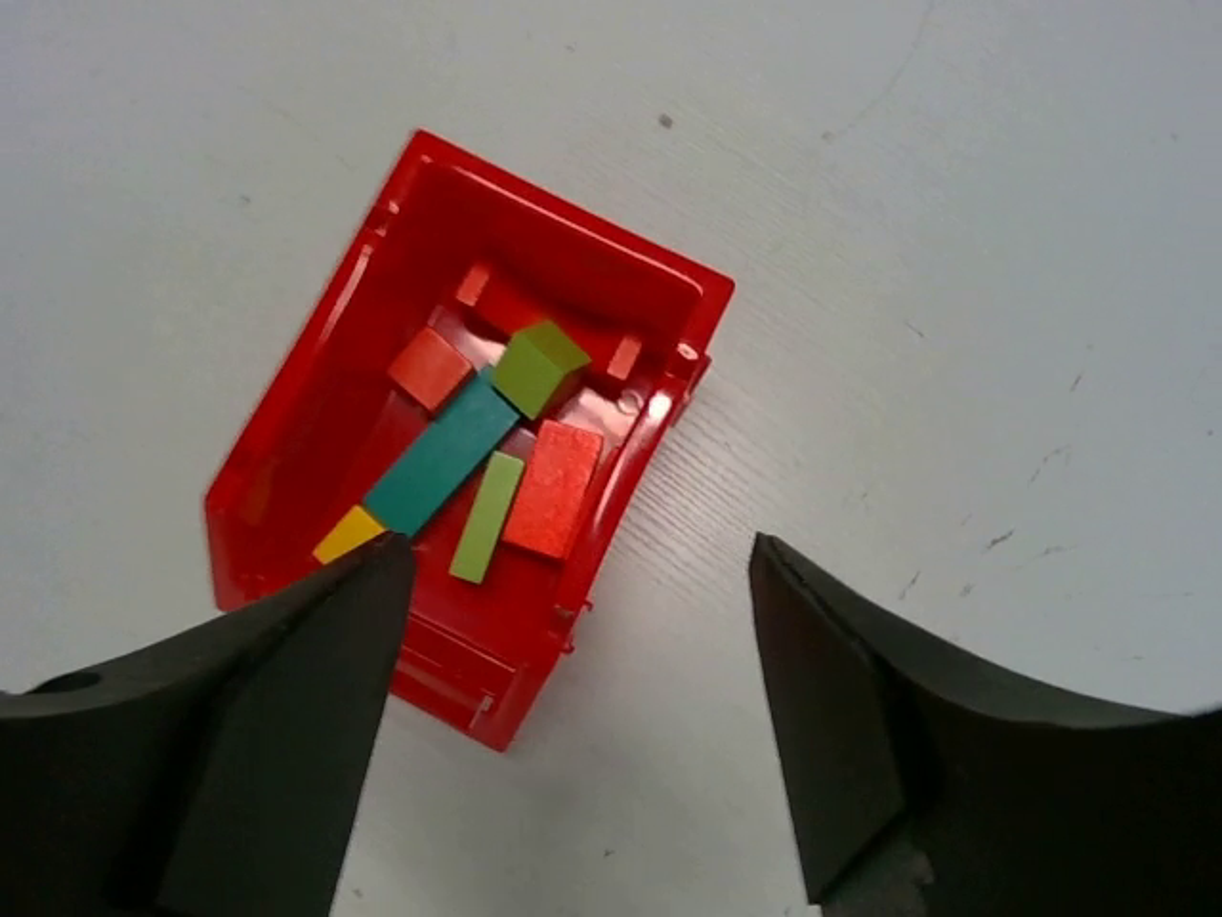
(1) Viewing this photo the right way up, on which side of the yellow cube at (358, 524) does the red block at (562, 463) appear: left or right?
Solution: right
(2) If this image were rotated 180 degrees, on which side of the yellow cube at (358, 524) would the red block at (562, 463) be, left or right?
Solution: left
